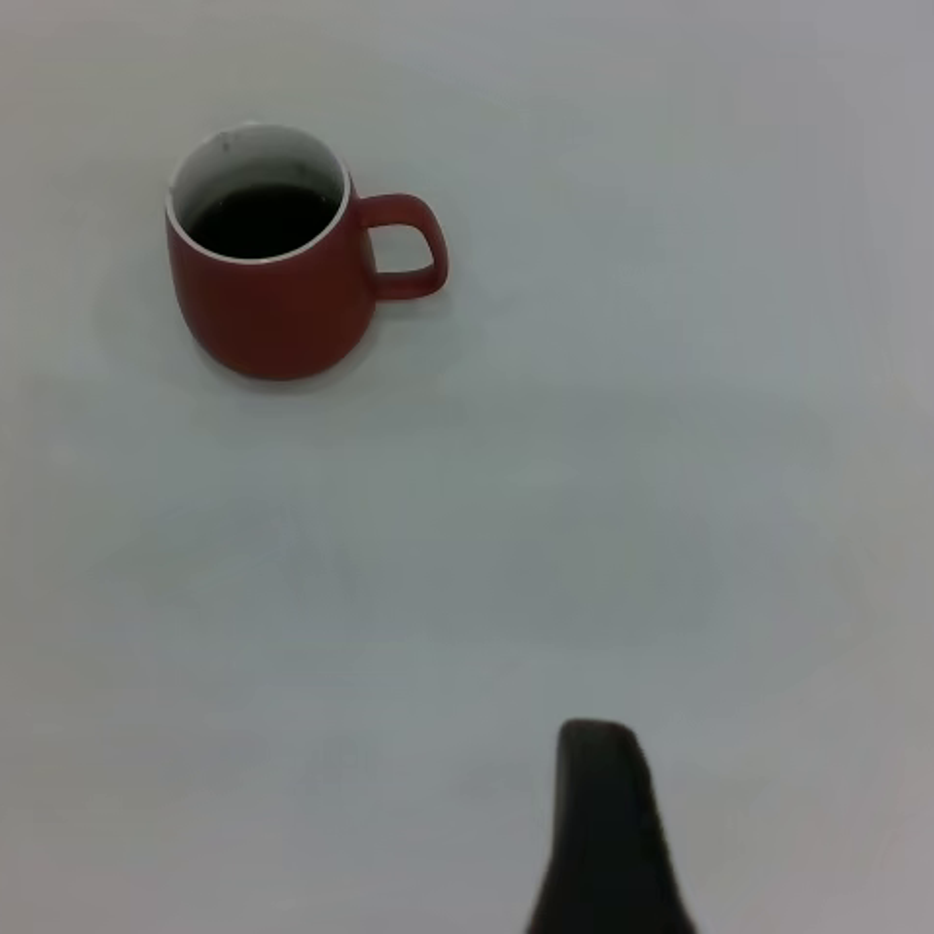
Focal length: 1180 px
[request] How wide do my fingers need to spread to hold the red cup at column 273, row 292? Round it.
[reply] roughly 4 inches
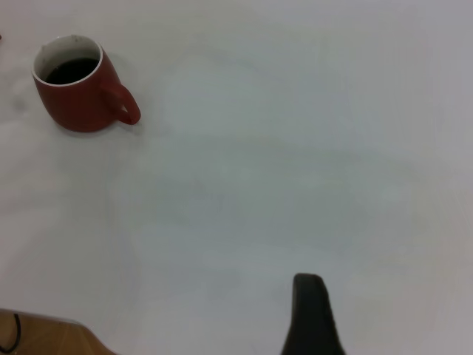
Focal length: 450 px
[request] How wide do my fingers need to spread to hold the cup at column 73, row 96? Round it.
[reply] roughly 4 inches
